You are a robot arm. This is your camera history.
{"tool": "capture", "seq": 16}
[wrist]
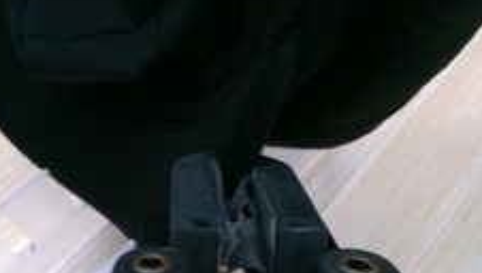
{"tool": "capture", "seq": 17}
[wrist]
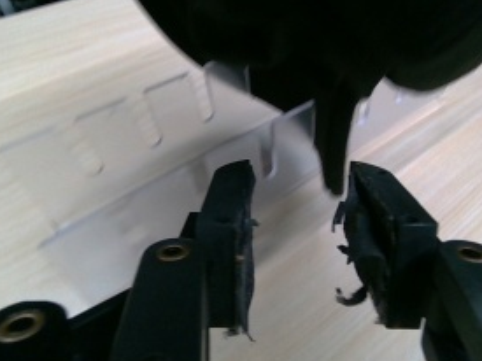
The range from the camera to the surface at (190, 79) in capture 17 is 22.7 cm.
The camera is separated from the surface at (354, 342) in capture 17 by 18.6 cm.
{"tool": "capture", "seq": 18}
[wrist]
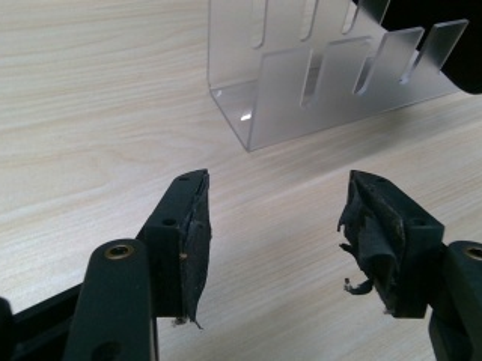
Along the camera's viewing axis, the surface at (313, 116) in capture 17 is 20.3 cm out.
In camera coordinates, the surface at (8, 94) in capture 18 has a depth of 21.8 cm.
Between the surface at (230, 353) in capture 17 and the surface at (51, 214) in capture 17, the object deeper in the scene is the surface at (51, 214) in capture 17.
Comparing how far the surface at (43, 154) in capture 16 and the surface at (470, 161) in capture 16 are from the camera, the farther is the surface at (470, 161) in capture 16.
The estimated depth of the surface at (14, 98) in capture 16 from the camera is 18.9 cm.
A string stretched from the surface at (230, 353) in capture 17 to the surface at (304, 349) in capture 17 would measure 3.6 cm.
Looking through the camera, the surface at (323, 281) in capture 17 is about 20.8 cm away.
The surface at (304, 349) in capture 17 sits 18.6 cm from the camera.
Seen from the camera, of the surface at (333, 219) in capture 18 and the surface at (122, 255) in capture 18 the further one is the surface at (333, 219) in capture 18.
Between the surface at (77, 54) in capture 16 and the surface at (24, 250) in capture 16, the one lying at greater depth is the surface at (24, 250) in capture 16.
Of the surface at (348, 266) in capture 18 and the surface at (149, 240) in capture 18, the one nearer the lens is the surface at (149, 240) in capture 18.
